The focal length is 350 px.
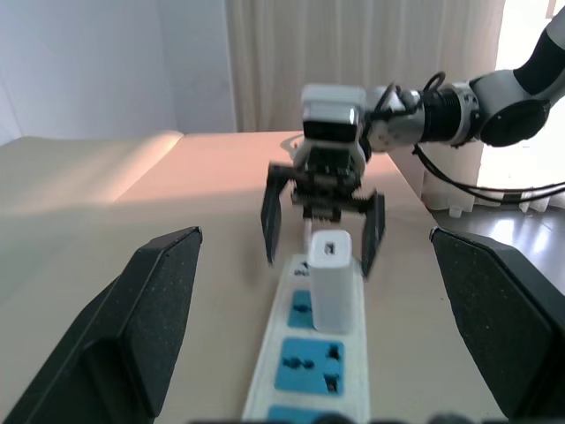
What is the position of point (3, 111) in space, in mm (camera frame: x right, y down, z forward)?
(-622, -228, 760)

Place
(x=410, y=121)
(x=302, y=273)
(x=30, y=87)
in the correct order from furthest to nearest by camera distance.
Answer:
1. (x=30, y=87)
2. (x=410, y=121)
3. (x=302, y=273)

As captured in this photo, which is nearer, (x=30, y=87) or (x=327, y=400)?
(x=327, y=400)

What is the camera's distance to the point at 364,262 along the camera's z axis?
0.864 feet

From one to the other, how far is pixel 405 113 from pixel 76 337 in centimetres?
35.0

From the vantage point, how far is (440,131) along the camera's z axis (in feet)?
1.187

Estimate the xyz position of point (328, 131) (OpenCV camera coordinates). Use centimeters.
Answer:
(3.5, -6.5, 27.3)

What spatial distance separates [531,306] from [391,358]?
0.185 meters

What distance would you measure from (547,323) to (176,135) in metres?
0.772

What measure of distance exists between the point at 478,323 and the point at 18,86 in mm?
1033

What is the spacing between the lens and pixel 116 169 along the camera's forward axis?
1.917 ft

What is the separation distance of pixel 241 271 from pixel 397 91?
240 millimetres

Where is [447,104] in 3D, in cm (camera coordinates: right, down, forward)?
(16.6, -11.2, 35.2)

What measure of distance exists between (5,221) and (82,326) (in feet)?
1.599

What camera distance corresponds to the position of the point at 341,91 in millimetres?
258

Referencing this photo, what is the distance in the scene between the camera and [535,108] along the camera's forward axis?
0.331 meters

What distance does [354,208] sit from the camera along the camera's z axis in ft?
1.002

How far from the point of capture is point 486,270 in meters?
0.076

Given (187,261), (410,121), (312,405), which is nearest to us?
(187,261)

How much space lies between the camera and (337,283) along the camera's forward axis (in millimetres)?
192

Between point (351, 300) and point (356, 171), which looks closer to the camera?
point (351, 300)

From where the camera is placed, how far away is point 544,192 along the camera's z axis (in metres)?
0.389

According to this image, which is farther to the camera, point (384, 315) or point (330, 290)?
point (384, 315)
